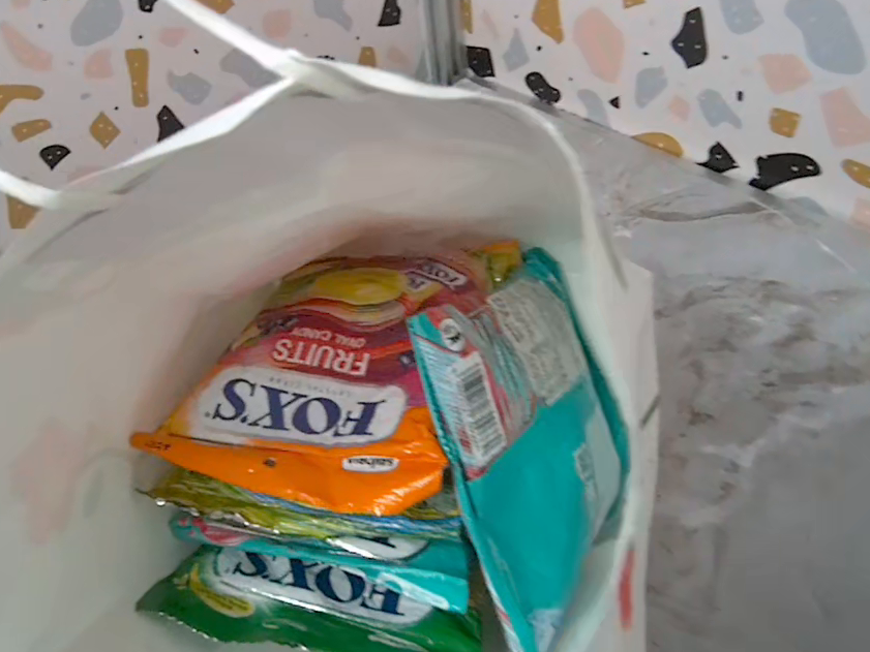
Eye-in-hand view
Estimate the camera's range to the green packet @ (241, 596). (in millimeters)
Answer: approx. 283 millimeters
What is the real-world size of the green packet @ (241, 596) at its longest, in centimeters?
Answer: approx. 13.0 centimeters
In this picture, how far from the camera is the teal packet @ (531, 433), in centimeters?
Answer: approx. 26.6 centimeters
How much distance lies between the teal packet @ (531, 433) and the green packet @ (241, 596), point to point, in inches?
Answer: approx. 5.2 inches
